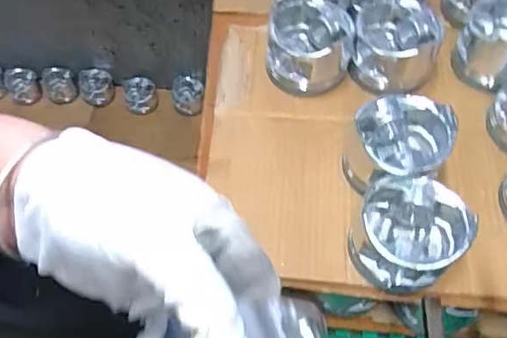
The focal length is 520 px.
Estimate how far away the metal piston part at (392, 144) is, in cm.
48.3
